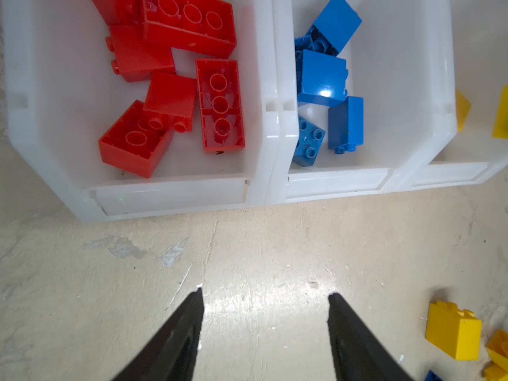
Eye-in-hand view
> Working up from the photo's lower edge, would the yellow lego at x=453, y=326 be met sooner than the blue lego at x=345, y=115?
yes
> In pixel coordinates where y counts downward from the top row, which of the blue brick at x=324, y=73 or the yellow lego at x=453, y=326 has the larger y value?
the yellow lego
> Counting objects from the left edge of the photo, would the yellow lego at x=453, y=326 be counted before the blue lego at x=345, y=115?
no
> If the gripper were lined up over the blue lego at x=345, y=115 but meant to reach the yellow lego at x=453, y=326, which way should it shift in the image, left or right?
right
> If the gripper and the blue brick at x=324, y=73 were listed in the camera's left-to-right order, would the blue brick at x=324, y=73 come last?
yes
